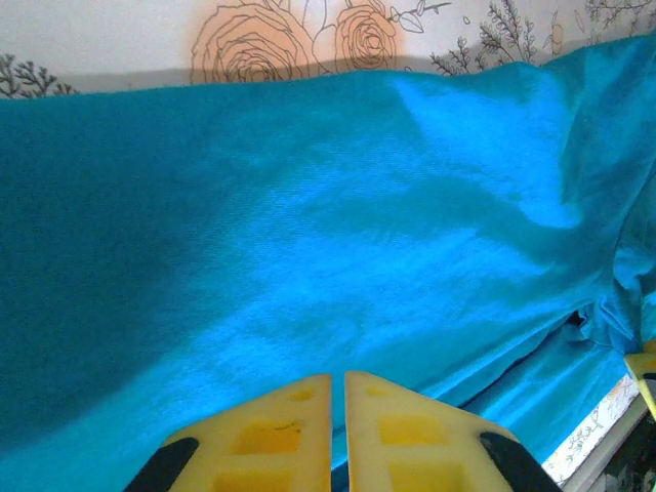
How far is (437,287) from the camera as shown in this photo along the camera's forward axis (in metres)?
0.165

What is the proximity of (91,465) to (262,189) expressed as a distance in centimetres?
8.5

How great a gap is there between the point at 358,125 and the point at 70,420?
4.40 inches

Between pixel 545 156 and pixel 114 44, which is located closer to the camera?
pixel 114 44

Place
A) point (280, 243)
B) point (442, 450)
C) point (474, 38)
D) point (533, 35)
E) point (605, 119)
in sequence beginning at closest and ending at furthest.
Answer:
point (442, 450)
point (280, 243)
point (474, 38)
point (533, 35)
point (605, 119)

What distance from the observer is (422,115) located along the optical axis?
140 mm

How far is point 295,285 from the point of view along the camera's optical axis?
0.125 meters

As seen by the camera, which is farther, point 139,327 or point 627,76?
point 627,76

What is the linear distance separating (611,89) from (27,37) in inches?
10.36

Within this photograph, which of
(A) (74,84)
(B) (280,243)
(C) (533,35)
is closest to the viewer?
(A) (74,84)

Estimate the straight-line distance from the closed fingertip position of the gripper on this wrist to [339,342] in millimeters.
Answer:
49

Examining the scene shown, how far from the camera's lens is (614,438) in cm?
35.0

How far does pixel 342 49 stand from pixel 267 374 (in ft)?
0.350

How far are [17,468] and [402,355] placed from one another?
0.404ft

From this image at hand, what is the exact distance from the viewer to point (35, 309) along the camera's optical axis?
88 mm

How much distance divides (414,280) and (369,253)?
0.092 ft

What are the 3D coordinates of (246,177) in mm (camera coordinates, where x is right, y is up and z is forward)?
(-23, 18, 106)

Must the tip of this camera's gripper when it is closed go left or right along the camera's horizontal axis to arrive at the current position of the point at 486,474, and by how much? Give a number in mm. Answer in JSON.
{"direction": "right", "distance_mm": 19}

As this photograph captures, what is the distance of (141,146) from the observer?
9.4 centimetres

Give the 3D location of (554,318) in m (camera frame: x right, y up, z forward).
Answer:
(0.119, -0.038, 0.213)

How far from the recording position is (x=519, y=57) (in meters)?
0.180

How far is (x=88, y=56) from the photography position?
9.1cm

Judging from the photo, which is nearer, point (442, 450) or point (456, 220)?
point (442, 450)

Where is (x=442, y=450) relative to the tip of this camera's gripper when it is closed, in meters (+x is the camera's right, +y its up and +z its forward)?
(0.015, 0.004, -0.034)

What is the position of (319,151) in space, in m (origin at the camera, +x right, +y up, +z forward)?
(-0.004, 0.028, 0.117)

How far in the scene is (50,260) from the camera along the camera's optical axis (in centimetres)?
8.8

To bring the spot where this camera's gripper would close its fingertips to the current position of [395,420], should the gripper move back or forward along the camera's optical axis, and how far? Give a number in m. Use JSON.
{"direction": "back", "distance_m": 0.022}
